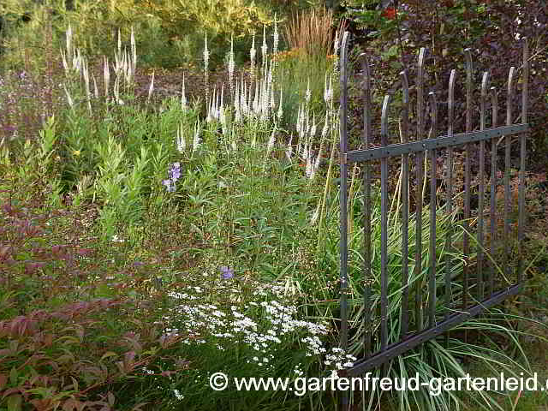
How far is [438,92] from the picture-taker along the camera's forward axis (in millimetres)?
4903

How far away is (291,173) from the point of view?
4.70m

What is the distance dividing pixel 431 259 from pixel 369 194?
75 centimetres

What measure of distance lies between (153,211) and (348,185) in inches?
67.7

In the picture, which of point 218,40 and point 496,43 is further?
point 218,40

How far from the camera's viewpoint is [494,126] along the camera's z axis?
14.0ft

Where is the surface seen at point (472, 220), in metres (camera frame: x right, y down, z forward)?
(1.29, 0.10, 4.64)

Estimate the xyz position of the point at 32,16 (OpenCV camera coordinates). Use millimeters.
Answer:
(-4209, -3285, 12463)

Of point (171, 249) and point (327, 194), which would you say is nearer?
point (171, 249)

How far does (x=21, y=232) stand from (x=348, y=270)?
1842 mm

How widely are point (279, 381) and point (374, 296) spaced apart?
89cm

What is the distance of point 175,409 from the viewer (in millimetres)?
2823

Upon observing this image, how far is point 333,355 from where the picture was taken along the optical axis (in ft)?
10.6

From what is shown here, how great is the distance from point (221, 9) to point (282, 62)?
3400mm

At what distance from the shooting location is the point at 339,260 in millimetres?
3793

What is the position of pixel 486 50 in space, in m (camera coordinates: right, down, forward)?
(1.50, -1.10, 5.04)

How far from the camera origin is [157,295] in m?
2.91

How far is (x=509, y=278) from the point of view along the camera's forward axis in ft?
15.2

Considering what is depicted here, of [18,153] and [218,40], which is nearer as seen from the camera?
[18,153]

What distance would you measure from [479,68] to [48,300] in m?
3.62

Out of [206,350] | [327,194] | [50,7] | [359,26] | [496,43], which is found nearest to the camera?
[206,350]

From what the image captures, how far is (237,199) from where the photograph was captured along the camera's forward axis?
4.21m

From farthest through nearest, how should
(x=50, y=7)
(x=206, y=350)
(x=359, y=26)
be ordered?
(x=50, y=7) → (x=359, y=26) → (x=206, y=350)
